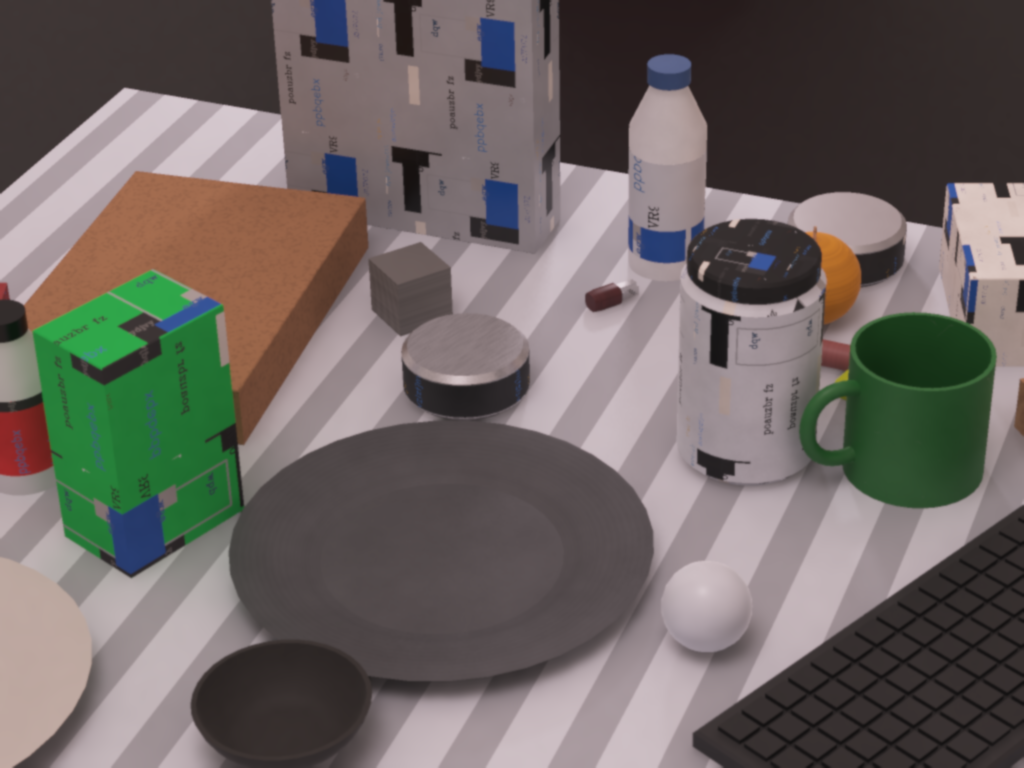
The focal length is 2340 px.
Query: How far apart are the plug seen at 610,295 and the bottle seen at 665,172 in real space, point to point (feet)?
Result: around 0.3 feet
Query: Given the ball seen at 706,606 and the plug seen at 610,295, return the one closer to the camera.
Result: the ball
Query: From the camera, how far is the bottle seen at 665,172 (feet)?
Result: around 5.4 feet
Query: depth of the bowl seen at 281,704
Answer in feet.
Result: around 4.3 feet
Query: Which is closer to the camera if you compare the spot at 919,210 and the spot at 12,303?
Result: the spot at 12,303
